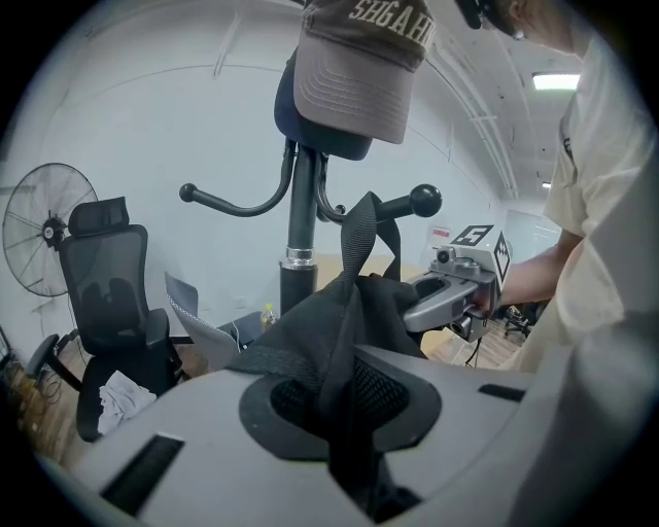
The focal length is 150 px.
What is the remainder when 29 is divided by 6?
It is 5.
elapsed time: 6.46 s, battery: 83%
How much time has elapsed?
The elapsed time is 6.46 s.
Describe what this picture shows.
A wide-angle indoor view shows caps and a black strap on a coat stand, with an office chair and a fan to the left and a person holding a gripper device on the right.
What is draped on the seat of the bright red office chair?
The chair is black; a white cloth is on it.
Can you tell how far pixel x=418, y=221 is from the camera? (Unit: millimeters)
~1620 millimeters.
I'd like the distance from the camera to the knobbed hook @ x=424, y=199. (Unit: millimeters)
~80 millimeters.
